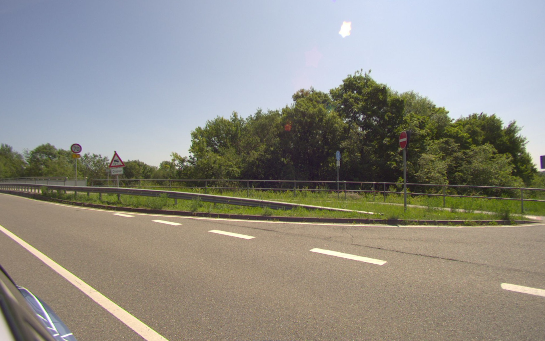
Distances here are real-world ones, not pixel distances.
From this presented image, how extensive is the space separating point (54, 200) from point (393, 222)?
19.2 m

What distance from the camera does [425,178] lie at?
2272 centimetres

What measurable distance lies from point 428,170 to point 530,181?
21230mm

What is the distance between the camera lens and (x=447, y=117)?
35.0 meters

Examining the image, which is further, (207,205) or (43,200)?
(43,200)

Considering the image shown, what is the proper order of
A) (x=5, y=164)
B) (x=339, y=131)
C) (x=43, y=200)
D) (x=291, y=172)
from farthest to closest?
(x=5, y=164), (x=339, y=131), (x=291, y=172), (x=43, y=200)

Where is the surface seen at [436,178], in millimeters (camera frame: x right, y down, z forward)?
(13362, 670, 22468)

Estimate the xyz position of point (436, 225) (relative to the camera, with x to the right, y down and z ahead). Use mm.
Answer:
(4852, 1581, 8191)

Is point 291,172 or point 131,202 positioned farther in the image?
point 291,172

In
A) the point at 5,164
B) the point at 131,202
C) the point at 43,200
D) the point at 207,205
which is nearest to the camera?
the point at 207,205

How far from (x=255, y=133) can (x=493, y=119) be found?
1186 inches

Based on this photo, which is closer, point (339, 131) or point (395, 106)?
point (339, 131)

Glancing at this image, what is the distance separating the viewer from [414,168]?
24305mm

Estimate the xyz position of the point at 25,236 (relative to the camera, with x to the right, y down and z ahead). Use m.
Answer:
(-6.02, 1.61, 7.04)

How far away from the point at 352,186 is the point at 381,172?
5599 mm

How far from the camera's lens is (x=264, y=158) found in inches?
988

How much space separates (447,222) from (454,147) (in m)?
27.2

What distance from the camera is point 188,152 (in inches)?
1324

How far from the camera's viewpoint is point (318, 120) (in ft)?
86.6

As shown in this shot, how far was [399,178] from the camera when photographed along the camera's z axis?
81.9 feet

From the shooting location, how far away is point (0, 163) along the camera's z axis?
204 ft

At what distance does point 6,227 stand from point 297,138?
2185cm

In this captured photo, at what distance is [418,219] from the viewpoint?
8.68 m
